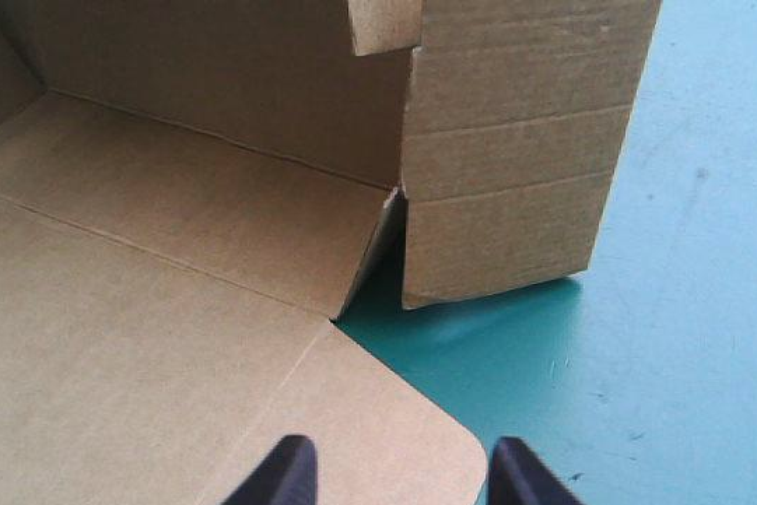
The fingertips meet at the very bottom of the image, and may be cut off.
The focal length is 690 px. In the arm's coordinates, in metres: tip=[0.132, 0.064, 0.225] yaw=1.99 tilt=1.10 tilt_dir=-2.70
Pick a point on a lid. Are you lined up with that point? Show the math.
Lid: at (130, 406)
Going straight down, the gripper lands: below the picture
Error right in the picture ≈ -0.120 m
Error up in the picture ≈ 0.109 m
Picture right, in the arm's axes = (cos(yaw), sin(yaw)) = (cos(1.99), sin(1.99)) = (-0.407, 0.913)
Picture up, in the arm's axes = (-sin(yaw), cos(yaw)) = (-0.913, -0.407)
Move = error right × picture right + error up × picture up = -0.120 × (-0.407, 0.913) + 0.109 × (-0.913, -0.407) = (-0.051, -0.154) m
Goal = tip + move = (0.132, 0.064) + (-0.051, -0.154) = (0.081, -0.090) m
Distance to move = √((-0.051)² + (-0.154)²) = 0.162 m
Lined up (within 0.02 m)? 0.162 ≥ 0.02, so no
